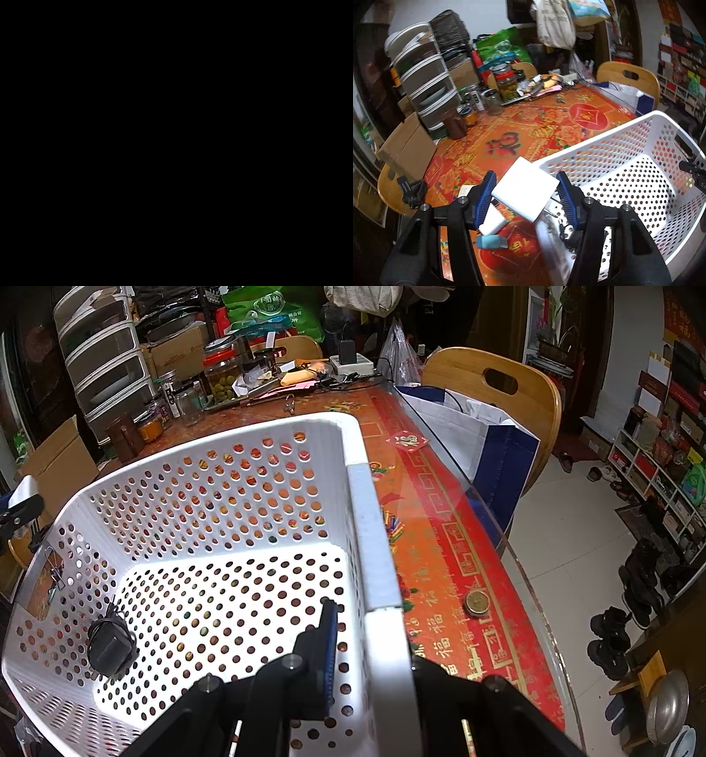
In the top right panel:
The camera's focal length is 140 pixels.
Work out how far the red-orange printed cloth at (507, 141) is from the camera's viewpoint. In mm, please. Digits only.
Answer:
447
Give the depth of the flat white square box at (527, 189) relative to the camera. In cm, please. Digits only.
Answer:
9.9
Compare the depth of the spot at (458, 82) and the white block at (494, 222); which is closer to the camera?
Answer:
white block at (494, 222)
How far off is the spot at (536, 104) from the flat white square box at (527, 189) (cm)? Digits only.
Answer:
51.9
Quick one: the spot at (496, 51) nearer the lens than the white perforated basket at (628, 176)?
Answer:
No.
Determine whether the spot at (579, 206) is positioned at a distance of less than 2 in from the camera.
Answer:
No.
